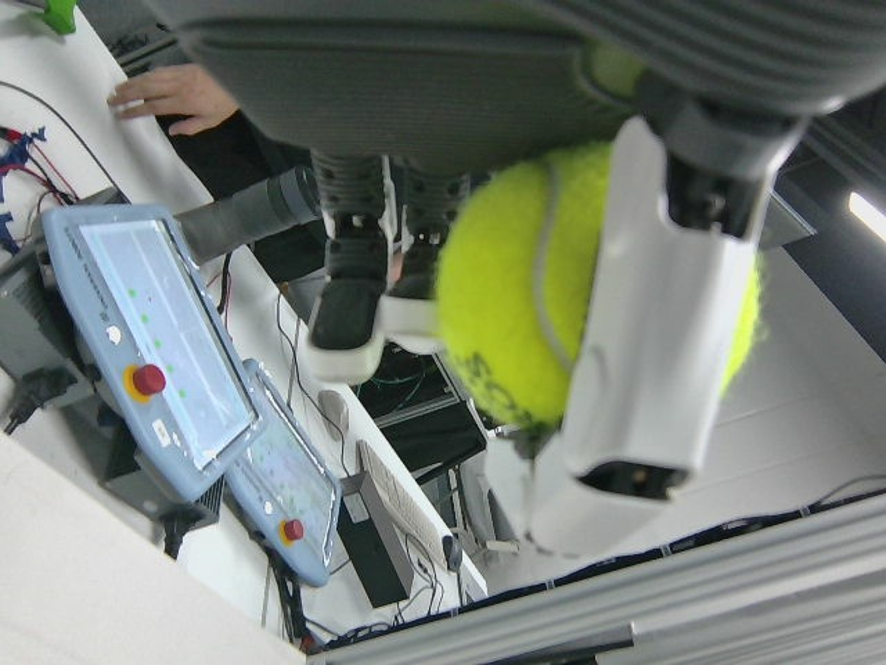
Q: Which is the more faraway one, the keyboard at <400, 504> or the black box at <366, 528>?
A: the keyboard
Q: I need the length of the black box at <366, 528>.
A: 22.5 centimetres
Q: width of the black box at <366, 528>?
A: 8.8 centimetres
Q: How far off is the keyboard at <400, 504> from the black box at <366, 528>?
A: 27.8 centimetres
